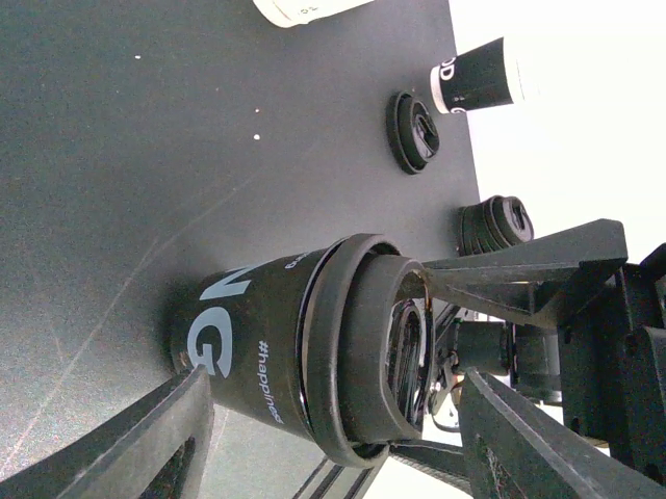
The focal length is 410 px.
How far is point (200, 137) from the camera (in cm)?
21.9
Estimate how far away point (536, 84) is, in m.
0.464
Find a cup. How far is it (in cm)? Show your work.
Position in the image: (480, 78)
Endpoints: (434, 101), (520, 65)
Span in pixels = sqrt((520 - 434)^2 + (101 - 65)^2) = 93 px
True span ≈ 10.8 cm
Depth = focal length * true span / span in pixels = 410 * 10.8 / 93 = 47.6 cm
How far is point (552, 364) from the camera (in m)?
0.404
